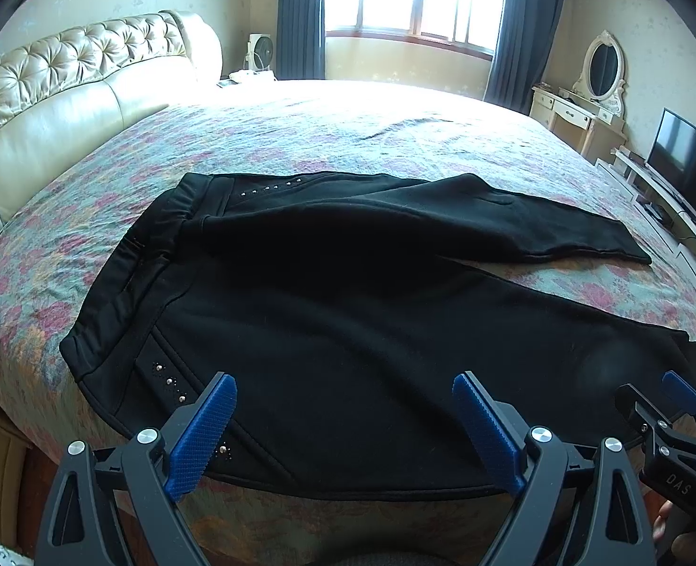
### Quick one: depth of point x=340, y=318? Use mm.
Roughly 240 mm

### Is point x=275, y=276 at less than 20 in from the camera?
Yep

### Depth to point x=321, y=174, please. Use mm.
Roughly 418 mm

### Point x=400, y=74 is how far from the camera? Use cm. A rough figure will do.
Roughly 236 cm

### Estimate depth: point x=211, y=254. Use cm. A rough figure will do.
Roughly 29 cm

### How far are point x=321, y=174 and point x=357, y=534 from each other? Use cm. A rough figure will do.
Roughly 43 cm

